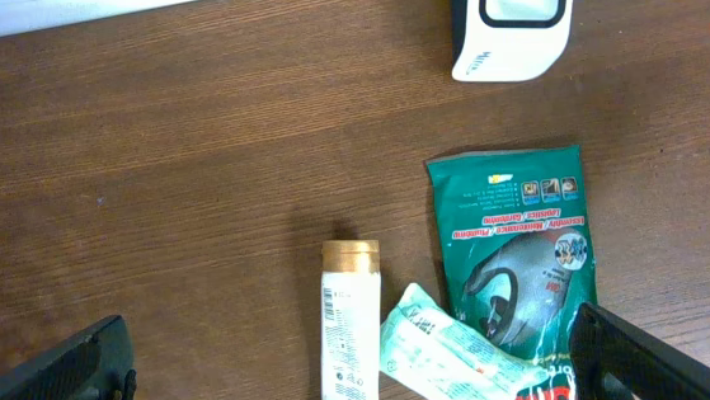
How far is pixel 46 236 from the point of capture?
0.355 m

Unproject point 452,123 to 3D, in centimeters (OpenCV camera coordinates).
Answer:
(9.4, -7.3, 39.8)

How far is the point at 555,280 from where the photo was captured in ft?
1.197

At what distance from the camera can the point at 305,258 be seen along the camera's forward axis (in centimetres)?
37.3

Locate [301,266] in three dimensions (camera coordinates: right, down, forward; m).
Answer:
(-0.048, 0.059, 0.372)

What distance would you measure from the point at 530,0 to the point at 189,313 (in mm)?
393

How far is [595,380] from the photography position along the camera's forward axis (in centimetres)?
8.2

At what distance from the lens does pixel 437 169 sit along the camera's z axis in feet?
1.264

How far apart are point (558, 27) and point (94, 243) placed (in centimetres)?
44.1

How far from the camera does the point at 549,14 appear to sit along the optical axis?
1.120 ft

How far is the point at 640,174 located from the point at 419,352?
28.0cm

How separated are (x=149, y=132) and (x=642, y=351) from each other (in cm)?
39.4

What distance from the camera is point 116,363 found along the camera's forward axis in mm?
89

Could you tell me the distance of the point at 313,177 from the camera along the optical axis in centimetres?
38.1

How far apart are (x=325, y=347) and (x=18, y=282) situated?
0.902 feet

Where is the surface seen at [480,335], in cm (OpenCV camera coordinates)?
(10.3, 11.2, 34.4)

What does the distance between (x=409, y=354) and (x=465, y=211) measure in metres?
0.133

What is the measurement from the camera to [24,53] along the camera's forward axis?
0.368 metres
